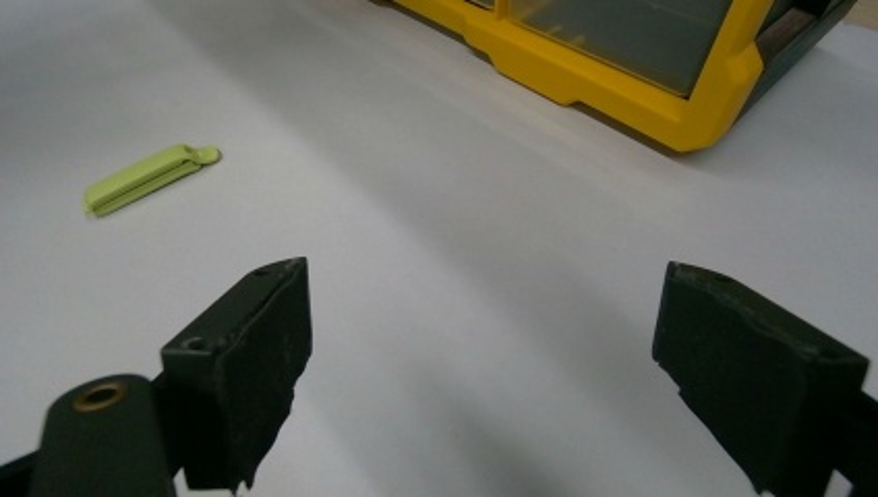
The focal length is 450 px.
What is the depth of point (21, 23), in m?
0.361
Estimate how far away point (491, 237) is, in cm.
20.1
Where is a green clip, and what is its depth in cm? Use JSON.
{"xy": [181, 160], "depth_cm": 22.9}
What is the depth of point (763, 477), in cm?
7.1
